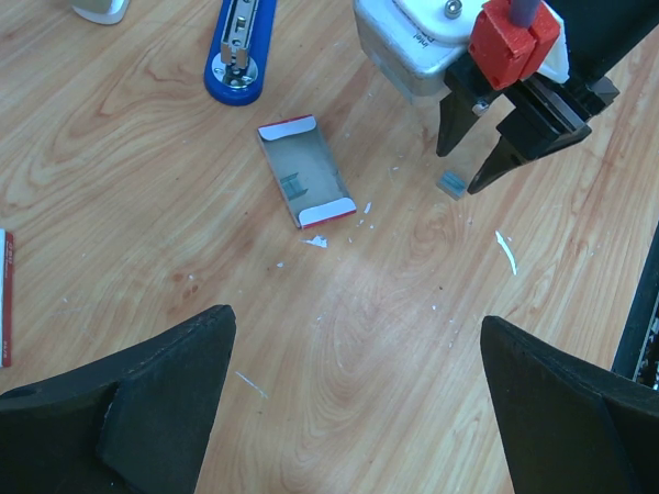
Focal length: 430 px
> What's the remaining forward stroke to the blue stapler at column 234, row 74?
0.186 metres
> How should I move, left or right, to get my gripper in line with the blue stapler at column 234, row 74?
left
